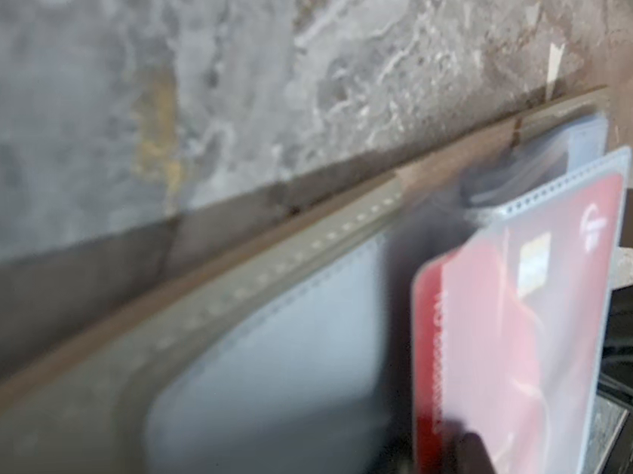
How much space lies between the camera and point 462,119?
94 millimetres

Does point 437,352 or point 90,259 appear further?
point 437,352

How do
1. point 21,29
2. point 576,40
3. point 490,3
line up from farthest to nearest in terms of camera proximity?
1. point 576,40
2. point 490,3
3. point 21,29

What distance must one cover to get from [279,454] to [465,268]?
36 millimetres

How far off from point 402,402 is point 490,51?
2.55 inches

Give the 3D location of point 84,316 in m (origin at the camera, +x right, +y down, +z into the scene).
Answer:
(-0.021, 0.007, 0.056)

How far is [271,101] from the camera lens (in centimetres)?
6.3

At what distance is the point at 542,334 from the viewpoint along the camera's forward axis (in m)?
0.104

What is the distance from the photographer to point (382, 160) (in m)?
0.080

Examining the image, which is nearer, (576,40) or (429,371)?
(429,371)

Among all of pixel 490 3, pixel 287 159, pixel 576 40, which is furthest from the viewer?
pixel 576 40

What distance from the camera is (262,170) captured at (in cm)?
6.5

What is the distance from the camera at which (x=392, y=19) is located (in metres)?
0.074

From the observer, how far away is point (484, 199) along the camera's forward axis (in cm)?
8.6

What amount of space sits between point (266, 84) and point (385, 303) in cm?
3.6

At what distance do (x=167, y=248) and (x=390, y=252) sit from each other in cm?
3.2

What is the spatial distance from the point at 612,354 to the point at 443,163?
0.280 feet

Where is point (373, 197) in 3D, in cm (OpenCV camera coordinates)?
(0.9, -0.5, 7.3)

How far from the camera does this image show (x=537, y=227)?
0.299ft

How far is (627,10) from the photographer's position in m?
0.156

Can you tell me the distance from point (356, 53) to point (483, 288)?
4.3cm

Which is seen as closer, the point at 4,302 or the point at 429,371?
the point at 4,302

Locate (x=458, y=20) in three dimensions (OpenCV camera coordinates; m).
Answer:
(0.025, -0.036, 0.085)
